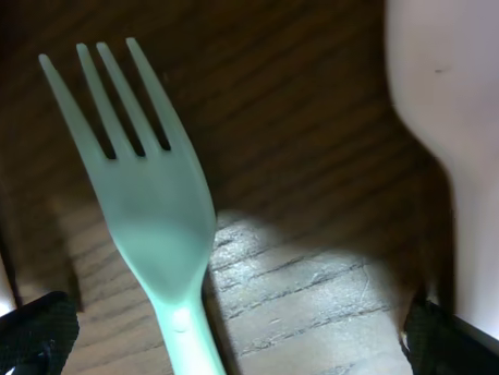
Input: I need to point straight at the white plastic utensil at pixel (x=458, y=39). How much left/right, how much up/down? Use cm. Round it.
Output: Just 4 centimeters to the right and 7 centimeters up.
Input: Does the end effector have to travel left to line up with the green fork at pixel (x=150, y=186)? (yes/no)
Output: yes
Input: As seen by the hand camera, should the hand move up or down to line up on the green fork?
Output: Up, in the image.
